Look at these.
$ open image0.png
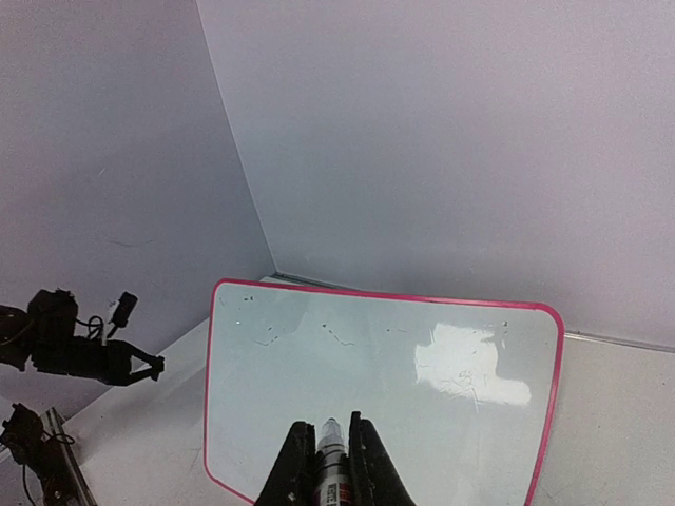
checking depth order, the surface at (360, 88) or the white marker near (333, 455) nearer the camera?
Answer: That would be the white marker near (333, 455).
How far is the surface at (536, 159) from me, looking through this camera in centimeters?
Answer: Estimated at 49 cm.
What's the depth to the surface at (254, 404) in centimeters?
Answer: Depth: 41 cm.
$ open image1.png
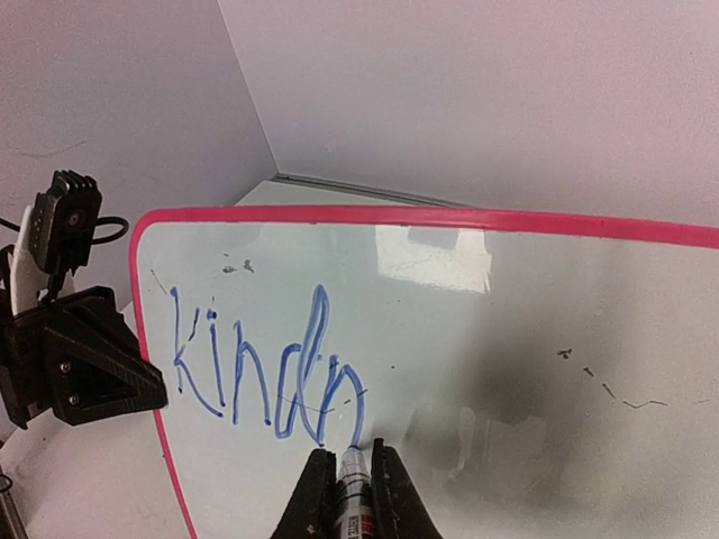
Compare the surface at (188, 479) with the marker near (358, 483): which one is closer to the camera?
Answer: the marker near (358, 483)
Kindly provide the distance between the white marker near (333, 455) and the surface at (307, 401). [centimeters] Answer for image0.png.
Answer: Looks like 32 cm.
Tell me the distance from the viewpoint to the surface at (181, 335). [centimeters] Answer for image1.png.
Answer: Maybe 17 cm.
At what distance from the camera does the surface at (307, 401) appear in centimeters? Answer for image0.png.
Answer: Somewhere near 37 cm.
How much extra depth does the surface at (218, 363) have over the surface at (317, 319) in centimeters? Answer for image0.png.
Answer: by 6 cm
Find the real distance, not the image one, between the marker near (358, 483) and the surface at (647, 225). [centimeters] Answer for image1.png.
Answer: Around 10 cm, point to point.
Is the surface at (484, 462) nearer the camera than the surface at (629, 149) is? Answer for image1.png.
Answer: Yes.
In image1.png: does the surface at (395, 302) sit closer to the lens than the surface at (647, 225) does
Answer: No.
